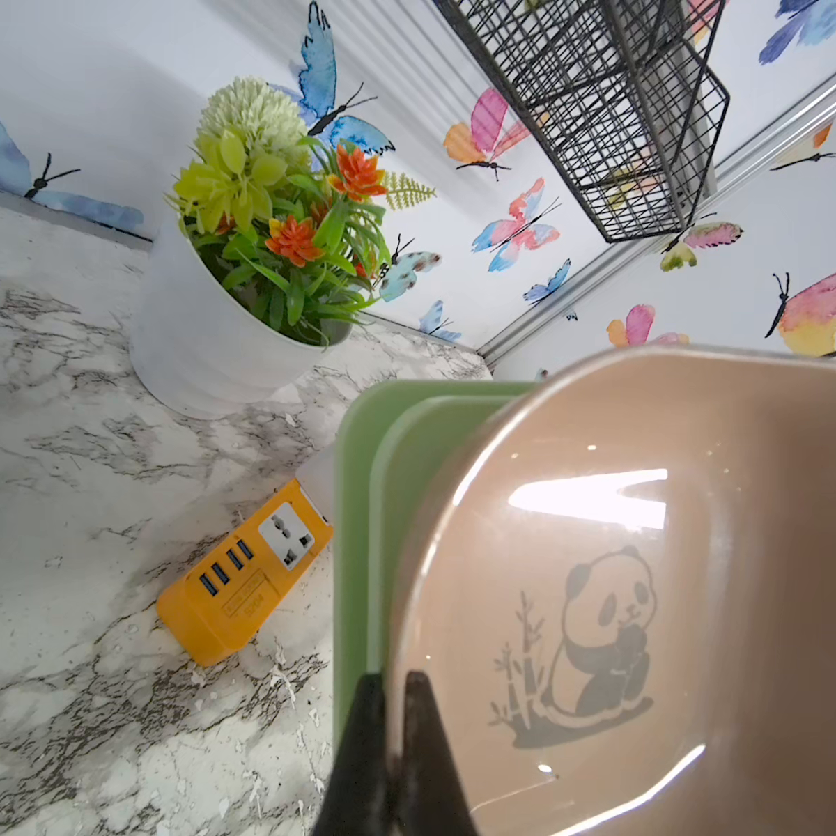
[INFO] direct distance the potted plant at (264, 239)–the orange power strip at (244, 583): 18 centimeters
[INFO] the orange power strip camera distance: 27 centimeters
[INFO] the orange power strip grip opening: 5 centimeters
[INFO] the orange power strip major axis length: 12 centimeters
